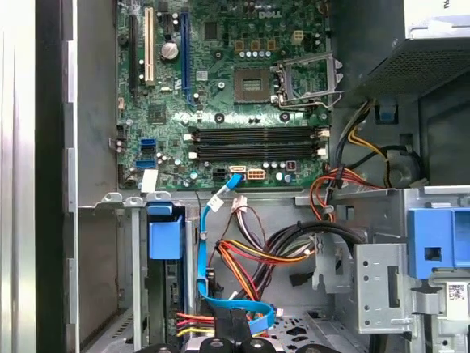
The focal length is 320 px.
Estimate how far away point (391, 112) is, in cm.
37.2
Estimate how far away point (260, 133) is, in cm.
36.3
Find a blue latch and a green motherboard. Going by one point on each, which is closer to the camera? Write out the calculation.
Blue latch: at (438, 242), depth ≈ 20.7 cm
Green motherboard: at (224, 95), depth ≈ 37.2 cm
Comparison: 20.7 < 37.2
Closer to the camera: blue latch
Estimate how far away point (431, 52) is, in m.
0.242
